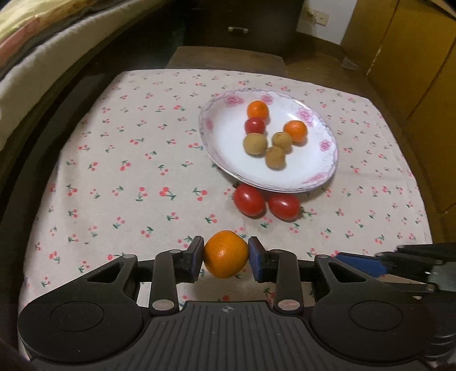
<question>The white floral plate or the red tomato near (249, 201): which one is farther away from the camera?</question>
<answer>The white floral plate</answer>
<question>Please work out how wide the red tomato near (249, 201) is. Report lengths in inches. Spell it out.</question>
<answer>One inch</answer>
<question>what's the real distance the red tomato near (249, 201) to the white floral plate near (311, 163)
Report lengths in inches. Spell it out.</question>
<answer>Five inches</answer>
